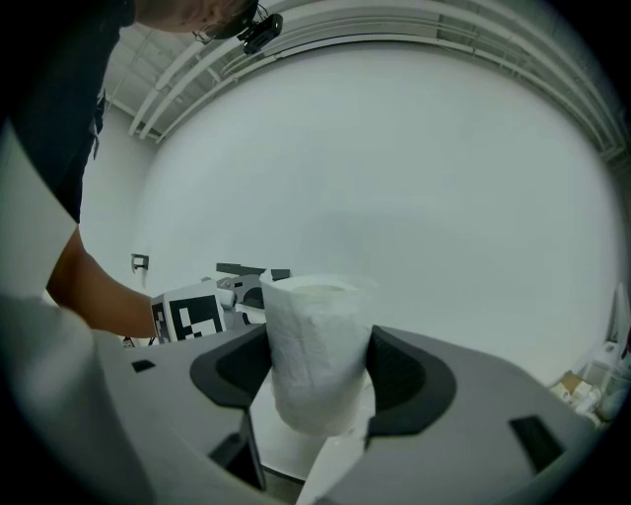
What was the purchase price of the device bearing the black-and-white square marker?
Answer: The price of that device cannot be determined from the photo.
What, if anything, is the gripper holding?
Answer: The gripper is holding a white roll of paper between its two dark fingers.
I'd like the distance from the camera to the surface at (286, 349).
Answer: 3.1 inches
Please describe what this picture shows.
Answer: A wide-angle view shows a white paper roll held between dark gripper fingers, with a person's arm and a device bearing a black-and-white marker at the left, before a large plain white wall.
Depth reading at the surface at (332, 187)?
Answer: 14.3 inches
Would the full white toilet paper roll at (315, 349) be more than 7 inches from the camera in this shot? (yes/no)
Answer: no
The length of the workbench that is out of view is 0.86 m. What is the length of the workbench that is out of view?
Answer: The stated length of the workbench is 0.86 m.
